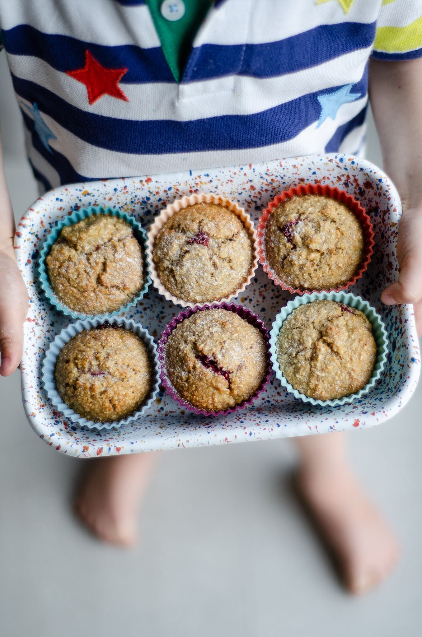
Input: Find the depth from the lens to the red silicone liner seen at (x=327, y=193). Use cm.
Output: It's roughly 37.4 cm from the lens.
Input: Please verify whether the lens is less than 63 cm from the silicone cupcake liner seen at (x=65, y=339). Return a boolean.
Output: True
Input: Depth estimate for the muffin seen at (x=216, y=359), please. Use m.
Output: Its depth is about 0.352 m.
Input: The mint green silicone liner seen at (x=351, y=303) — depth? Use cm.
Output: Approximately 37.0 cm.
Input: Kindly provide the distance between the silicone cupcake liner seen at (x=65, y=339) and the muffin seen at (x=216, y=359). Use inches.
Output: It comes to 3.8 in.
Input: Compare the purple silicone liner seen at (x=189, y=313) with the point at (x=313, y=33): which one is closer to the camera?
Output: That's the point at (x=313, y=33).
